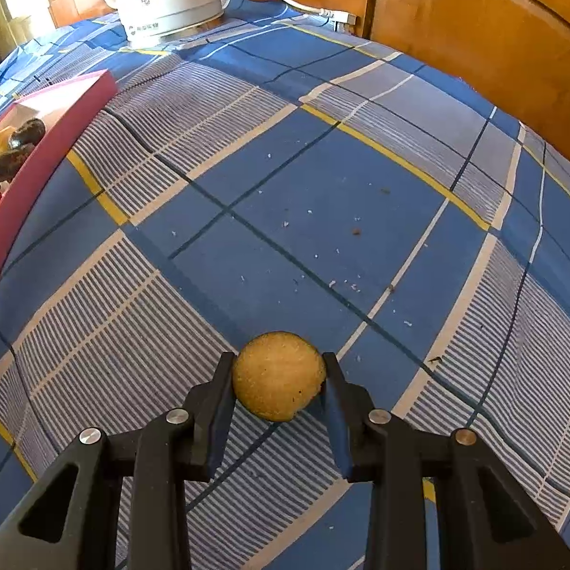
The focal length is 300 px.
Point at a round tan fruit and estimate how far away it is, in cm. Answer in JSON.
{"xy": [279, 371], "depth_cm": 10.2}
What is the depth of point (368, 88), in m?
0.214
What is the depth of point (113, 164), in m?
0.173
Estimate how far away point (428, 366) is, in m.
0.126
